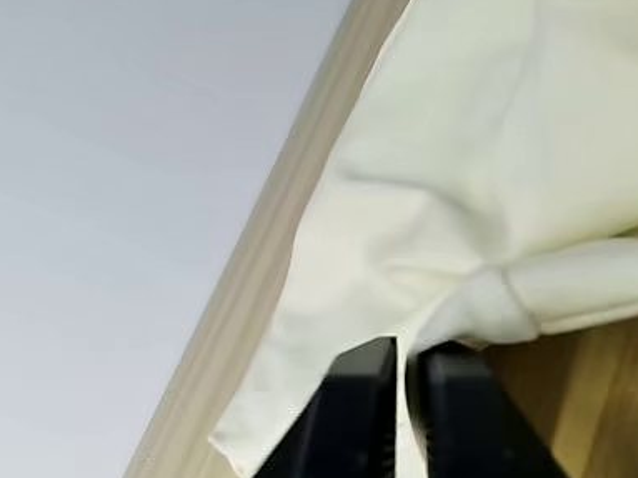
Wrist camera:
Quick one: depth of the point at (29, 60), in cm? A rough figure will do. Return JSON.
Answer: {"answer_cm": 60}
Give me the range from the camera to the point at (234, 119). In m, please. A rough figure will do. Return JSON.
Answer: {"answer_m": 0.67}
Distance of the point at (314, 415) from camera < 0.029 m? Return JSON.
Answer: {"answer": false}
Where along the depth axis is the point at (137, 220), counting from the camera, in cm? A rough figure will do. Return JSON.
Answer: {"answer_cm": 63}
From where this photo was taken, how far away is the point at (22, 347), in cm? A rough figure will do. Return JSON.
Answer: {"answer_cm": 59}
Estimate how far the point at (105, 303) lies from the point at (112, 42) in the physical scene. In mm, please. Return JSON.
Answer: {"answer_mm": 294}
